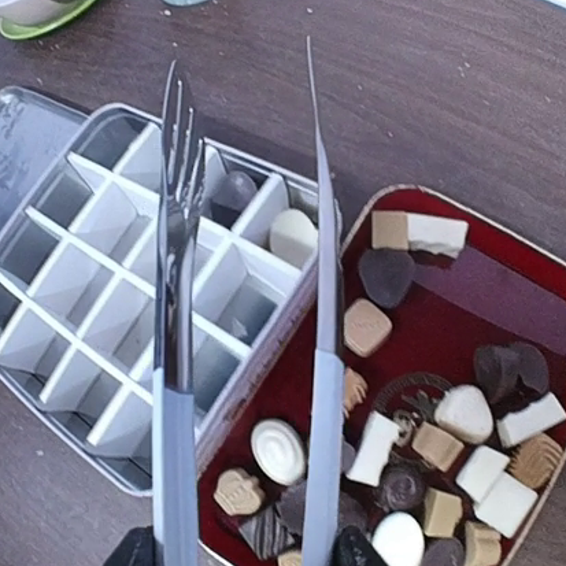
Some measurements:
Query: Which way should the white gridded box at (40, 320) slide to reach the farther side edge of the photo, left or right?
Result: Right.
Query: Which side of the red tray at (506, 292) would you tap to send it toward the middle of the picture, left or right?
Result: Right.
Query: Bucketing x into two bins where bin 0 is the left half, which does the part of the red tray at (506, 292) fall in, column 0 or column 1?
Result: Column 1.
